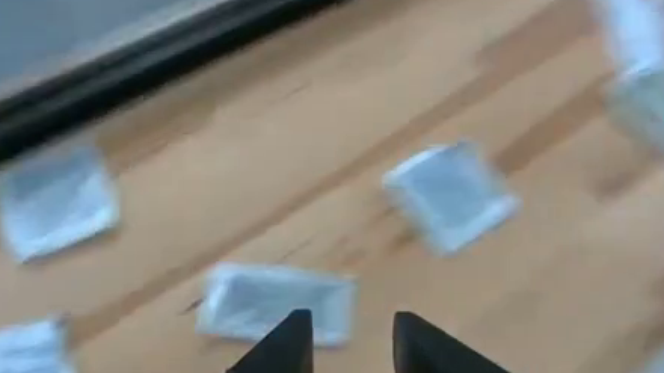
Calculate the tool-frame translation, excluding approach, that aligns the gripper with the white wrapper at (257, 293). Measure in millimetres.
left: 37 millimetres; down: 36 millimetres
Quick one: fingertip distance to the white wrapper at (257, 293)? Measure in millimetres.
115 millimetres
